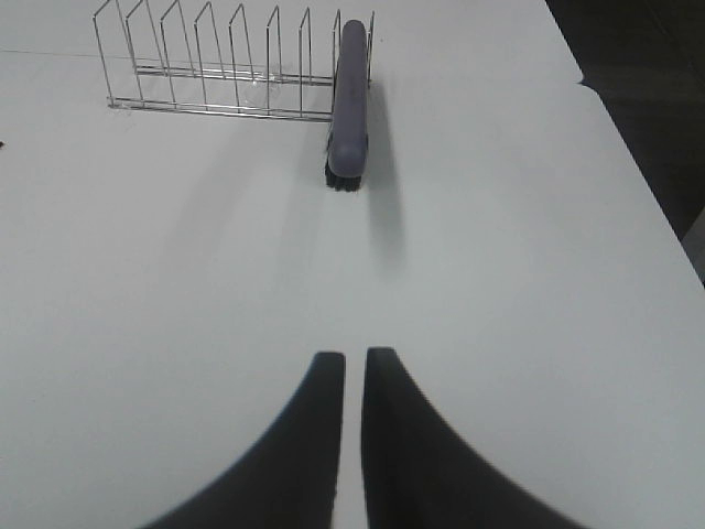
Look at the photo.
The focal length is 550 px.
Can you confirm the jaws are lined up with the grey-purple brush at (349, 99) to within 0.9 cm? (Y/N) N
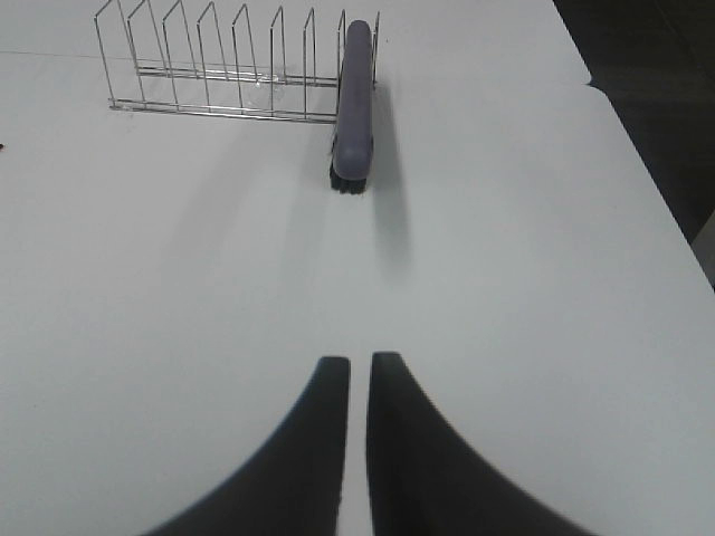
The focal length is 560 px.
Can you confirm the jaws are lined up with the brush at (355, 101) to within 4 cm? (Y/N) Y
